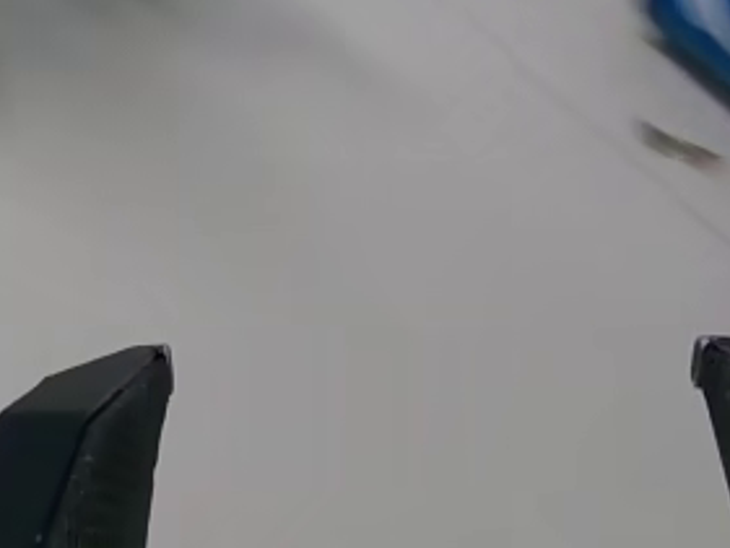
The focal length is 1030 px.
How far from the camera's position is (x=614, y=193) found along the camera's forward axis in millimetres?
309

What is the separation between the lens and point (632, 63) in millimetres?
362

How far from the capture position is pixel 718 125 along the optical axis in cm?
34.1

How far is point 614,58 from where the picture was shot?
0.364 metres

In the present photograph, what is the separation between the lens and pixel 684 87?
1.167ft

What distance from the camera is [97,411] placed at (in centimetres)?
7.9

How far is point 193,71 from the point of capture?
0.322m

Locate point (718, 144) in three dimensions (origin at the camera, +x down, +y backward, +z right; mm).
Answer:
(-42, -333, 113)

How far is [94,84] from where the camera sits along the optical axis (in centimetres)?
30.8

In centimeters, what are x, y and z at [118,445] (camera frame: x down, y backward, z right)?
(1.4, -8.1, -2.0)

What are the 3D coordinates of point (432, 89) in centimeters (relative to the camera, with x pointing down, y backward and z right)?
(-6.0, -33.7, 2.2)

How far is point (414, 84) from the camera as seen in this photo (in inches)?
13.27
